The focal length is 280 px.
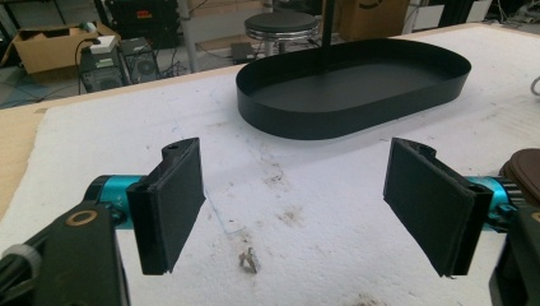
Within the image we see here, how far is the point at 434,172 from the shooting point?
80 mm

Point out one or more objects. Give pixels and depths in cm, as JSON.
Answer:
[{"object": "pouch", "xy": [526, 168], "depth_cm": 18.8}]

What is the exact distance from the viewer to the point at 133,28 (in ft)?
7.711

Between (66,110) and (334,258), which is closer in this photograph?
(334,258)

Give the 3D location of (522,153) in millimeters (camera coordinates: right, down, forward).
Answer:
(186, 0, 202)

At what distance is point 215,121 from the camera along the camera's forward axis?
0.294 metres

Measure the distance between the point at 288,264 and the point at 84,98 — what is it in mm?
337

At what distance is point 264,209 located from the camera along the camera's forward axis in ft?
0.649

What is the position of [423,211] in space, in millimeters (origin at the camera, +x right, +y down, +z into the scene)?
(48, 18, 86)

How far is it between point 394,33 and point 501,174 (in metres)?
2.539

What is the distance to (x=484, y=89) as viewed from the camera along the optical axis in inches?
13.44

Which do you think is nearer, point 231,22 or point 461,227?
point 461,227

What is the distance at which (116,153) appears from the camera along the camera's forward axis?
25.3 cm

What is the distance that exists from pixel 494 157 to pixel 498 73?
0.223 metres

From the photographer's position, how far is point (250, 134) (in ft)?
0.898

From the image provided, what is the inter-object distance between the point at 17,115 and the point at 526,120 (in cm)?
56.4

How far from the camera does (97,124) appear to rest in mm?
294

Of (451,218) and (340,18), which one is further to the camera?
(340,18)
